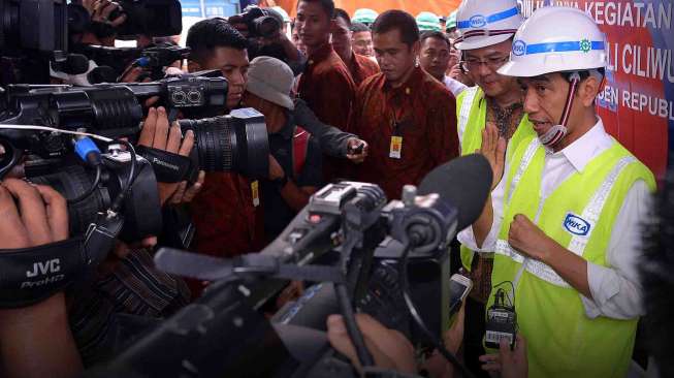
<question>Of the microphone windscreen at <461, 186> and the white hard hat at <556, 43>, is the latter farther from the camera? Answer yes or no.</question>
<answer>yes</answer>
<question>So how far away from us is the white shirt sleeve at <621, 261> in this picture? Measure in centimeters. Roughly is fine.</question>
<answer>I'd estimate 218 centimeters.</answer>
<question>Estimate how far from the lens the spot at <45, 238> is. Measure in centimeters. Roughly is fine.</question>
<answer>179 centimeters.</answer>
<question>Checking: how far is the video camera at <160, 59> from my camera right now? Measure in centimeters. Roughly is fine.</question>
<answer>Its depth is about 271 centimeters.</answer>
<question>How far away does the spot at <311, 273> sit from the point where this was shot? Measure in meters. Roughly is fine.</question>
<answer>The spot at <311, 273> sits about 1.44 meters away.</answer>
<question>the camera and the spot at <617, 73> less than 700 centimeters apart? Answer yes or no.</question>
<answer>yes</answer>
